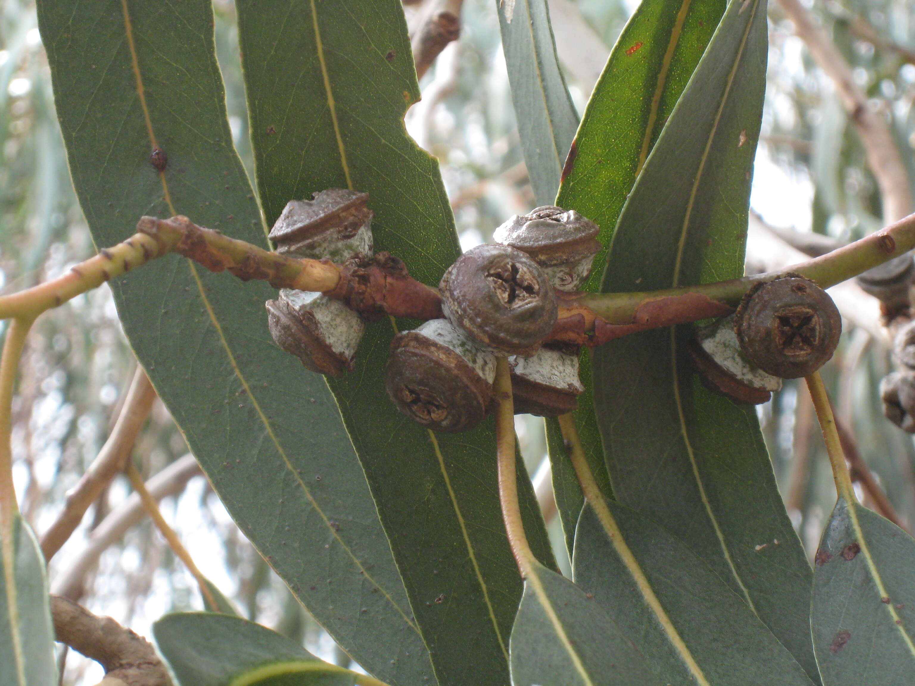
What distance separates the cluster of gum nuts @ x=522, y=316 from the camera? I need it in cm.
approx. 16.0cm
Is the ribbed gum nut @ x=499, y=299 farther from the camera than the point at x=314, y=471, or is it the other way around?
the point at x=314, y=471
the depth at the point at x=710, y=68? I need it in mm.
approx. 183mm
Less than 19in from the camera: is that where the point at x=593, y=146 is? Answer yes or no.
yes
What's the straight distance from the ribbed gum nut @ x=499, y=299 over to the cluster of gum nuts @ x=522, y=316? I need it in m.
approx. 0.004m
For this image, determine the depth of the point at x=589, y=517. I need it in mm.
approx. 189mm
